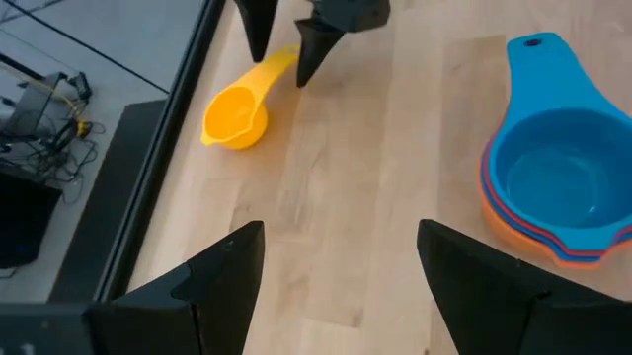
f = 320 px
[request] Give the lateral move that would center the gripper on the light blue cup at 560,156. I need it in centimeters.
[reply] 13.5 to the right
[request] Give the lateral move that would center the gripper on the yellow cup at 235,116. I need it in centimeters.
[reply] 9.8 to the left
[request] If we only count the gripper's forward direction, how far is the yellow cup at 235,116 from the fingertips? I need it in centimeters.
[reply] 24.1
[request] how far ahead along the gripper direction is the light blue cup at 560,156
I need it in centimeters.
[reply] 8.8
